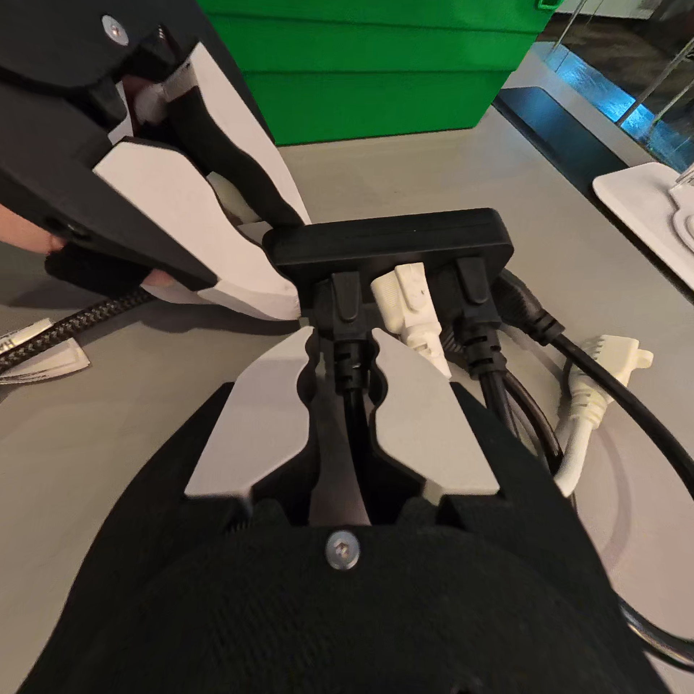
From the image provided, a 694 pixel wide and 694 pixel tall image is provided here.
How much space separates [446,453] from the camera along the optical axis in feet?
0.235

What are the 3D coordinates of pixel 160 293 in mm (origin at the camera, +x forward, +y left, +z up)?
(130, 83, 24)

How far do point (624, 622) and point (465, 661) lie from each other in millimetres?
28

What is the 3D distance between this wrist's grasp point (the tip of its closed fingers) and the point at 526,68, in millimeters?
527

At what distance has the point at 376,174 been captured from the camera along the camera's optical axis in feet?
0.809

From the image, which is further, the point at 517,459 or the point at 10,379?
the point at 10,379

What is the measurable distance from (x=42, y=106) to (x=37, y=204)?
21mm

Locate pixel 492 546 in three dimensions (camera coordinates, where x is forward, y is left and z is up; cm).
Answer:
(5.1, -2.5, -3.5)

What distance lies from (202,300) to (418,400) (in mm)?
103

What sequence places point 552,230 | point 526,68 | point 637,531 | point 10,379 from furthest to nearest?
point 526,68 → point 552,230 → point 637,531 → point 10,379

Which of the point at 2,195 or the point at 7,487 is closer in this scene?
the point at 2,195

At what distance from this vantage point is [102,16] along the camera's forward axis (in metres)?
0.072

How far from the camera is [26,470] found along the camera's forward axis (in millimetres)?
122

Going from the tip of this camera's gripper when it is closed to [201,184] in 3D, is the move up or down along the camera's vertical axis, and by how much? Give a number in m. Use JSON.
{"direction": "up", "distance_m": 0.048}

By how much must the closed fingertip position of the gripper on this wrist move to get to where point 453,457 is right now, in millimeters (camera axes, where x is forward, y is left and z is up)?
(-75, -27, -33)

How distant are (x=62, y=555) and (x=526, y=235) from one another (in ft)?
1.142

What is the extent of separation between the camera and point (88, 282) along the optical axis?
0.318 ft

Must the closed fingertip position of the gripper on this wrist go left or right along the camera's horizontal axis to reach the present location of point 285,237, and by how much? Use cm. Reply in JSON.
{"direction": "left", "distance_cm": 2.8}

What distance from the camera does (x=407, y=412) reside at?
0.084 m

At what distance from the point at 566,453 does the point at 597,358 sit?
6.6 centimetres

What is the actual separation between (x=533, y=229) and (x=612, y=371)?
0.145 m

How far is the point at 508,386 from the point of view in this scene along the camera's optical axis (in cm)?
16.6

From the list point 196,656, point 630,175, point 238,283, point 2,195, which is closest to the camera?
point 196,656

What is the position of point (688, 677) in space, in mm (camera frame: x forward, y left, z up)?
(137, -161, -156)

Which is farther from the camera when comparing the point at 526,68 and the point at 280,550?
the point at 526,68

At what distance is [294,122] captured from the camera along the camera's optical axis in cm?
22.2

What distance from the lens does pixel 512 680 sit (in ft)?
0.123
